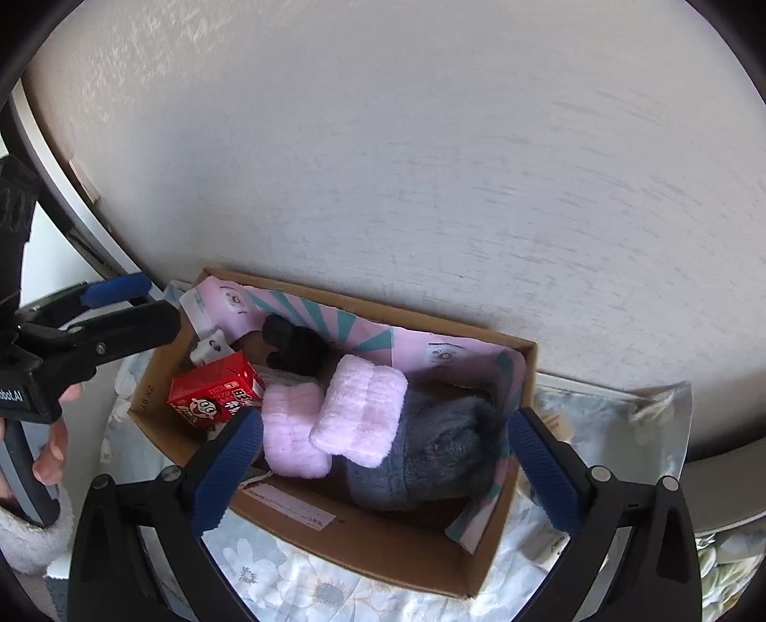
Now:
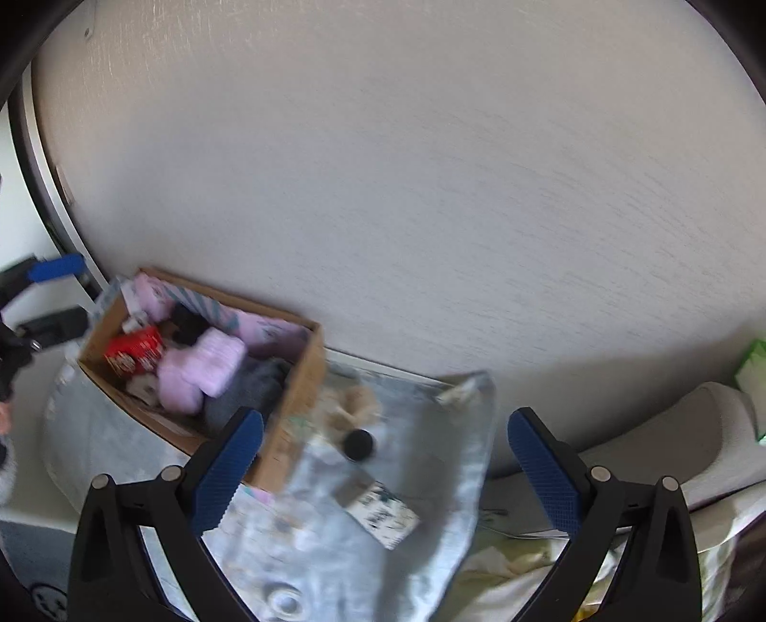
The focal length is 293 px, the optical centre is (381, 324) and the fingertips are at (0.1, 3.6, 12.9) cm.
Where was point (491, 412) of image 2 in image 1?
[687, 429]
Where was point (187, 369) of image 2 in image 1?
[327, 436]
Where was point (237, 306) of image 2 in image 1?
[391, 321]
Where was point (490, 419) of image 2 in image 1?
[685, 437]
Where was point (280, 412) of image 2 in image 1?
[502, 485]
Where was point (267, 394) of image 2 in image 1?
[466, 456]
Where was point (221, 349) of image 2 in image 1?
[375, 391]
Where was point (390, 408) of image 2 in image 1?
[577, 432]
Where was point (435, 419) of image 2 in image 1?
[620, 438]
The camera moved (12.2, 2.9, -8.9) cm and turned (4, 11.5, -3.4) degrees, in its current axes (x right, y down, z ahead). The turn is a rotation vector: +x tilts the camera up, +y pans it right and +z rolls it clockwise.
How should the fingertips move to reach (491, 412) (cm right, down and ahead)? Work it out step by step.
In image 1: (687, 429)
Lens distortion: too large to triangulate
Estimated depth ≈ 27.1 cm
Right of the camera ≈ 11.1 cm
Down from the camera ≈ 8.9 cm
From the fingertips = (right, down, depth) - fingertips = (11.1, 8.9, 27.1) - (0.1, 3.6, 12.9) = (11.0, 5.3, 14.2) cm
Would closing now pinch that exact spot? no
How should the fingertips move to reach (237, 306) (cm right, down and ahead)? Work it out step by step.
In image 1: (391, 321)
Lens distortion: too large to triangulate
Estimated depth ≈ 29.8 cm
Right of the camera ≈ -16.1 cm
Down from the camera ≈ -2.0 cm
From the fingertips = (right, down, depth) - fingertips = (-16.1, -2.0, 29.8) - (0.1, 3.6, 12.9) = (-16.2, -5.6, 16.9) cm
Would closing now pinch that exact spot? no
